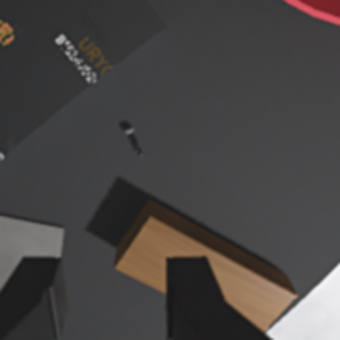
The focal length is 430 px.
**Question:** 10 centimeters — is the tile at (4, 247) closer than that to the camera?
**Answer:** no

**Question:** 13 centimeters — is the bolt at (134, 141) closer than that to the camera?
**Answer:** no

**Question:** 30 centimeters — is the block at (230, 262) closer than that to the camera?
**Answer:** yes

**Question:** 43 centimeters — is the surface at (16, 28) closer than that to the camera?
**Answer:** yes

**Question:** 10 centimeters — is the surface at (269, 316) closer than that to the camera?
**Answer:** no

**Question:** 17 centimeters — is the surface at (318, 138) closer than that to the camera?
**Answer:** no

